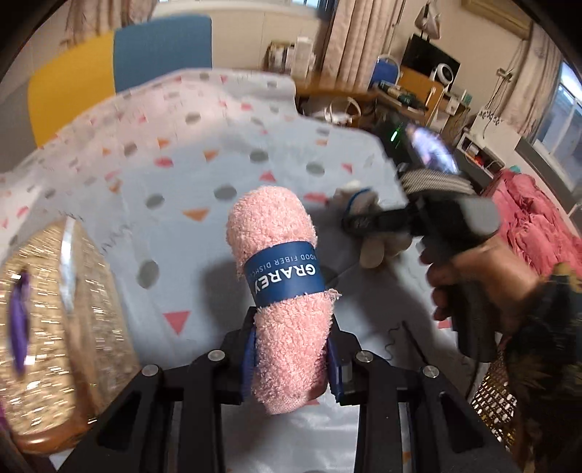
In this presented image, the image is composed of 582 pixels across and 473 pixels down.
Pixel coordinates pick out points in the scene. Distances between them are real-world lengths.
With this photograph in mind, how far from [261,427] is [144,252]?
22.3 cm

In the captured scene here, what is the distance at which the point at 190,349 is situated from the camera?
0.176 metres

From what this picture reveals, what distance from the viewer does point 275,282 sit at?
0.099 m

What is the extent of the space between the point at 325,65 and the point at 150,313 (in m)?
1.465

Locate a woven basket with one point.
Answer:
(51, 327)

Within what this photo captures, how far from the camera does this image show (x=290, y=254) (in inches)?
4.09

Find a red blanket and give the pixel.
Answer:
[534, 225]

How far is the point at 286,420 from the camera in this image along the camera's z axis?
0.152 m

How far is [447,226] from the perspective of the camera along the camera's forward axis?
0.123 m

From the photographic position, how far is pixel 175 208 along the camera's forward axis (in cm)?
26.9

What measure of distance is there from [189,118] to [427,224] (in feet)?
1.464

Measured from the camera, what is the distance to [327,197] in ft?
1.056

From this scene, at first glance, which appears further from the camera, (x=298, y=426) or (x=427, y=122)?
(x=427, y=122)

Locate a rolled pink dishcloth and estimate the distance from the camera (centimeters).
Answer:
[280,287], 9.8 centimeters

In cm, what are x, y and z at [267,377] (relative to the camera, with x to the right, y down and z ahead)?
(-0.9, 5.4, 8.8)

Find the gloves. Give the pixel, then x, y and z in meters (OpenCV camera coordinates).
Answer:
(371, 251), at (0.098, -0.003, 0.253)

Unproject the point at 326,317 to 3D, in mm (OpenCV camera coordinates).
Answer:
(17, 29, 99)

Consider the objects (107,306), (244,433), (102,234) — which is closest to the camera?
(107,306)

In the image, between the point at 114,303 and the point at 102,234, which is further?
the point at 102,234

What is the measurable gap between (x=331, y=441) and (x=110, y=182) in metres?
0.477

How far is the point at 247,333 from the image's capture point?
0.092 m
